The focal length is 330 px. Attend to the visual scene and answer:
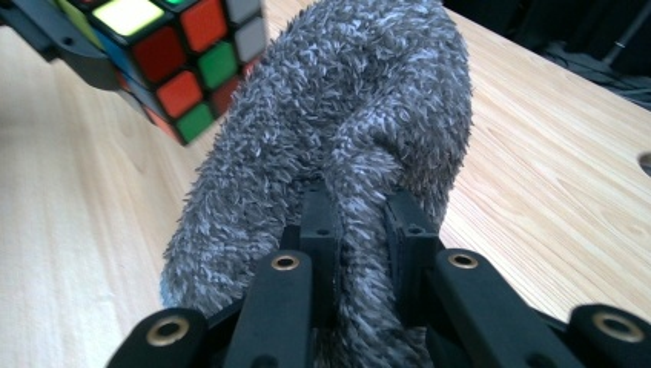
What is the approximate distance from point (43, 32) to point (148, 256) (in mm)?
143

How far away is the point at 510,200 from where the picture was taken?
0.871ft

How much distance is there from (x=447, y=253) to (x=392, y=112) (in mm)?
38

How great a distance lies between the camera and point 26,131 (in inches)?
11.08

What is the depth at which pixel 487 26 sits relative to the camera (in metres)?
1.391

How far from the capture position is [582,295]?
8.51 inches

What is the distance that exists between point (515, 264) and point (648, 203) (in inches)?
5.82

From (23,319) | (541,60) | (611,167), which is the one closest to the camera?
(23,319)

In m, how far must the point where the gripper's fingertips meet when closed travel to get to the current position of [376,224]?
0.029

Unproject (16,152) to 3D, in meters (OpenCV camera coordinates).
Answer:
(-0.246, -0.025, 0.265)

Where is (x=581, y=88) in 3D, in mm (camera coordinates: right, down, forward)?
(295, -110, 382)

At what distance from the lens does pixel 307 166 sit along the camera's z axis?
0.309ft

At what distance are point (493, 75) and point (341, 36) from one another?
0.359m

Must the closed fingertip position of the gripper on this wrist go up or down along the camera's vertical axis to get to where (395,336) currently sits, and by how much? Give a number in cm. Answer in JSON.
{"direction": "down", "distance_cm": 2.8}

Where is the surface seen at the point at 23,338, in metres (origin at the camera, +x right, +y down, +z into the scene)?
(-0.164, 0.084, 0.181)

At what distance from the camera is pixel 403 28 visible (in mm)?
92

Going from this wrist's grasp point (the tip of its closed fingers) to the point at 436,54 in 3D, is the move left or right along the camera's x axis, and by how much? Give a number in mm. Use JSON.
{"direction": "right", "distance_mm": 22}

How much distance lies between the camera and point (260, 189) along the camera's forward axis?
94 millimetres

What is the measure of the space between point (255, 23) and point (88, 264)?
180mm

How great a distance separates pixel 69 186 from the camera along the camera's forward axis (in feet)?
0.812

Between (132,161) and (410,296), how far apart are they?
0.865 ft

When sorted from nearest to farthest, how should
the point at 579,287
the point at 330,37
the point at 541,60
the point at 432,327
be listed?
the point at 432,327 < the point at 330,37 < the point at 579,287 < the point at 541,60

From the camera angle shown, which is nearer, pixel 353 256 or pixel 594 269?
pixel 353 256

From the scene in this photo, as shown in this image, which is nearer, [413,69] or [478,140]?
[413,69]

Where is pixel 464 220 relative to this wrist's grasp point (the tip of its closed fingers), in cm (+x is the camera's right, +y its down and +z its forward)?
(9.6, 2.1, 13.8)

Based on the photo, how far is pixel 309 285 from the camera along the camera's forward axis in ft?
0.201
